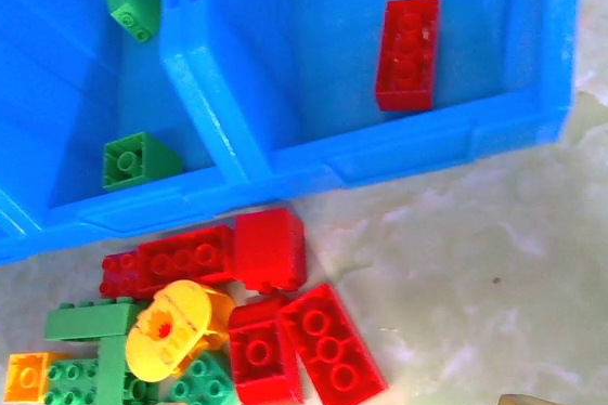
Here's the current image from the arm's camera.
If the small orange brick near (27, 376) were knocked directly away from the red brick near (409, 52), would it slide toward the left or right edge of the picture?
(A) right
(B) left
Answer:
(B)
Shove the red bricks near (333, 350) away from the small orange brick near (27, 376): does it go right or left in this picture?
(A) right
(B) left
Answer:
(A)
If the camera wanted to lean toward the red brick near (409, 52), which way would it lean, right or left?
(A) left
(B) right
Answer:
(B)
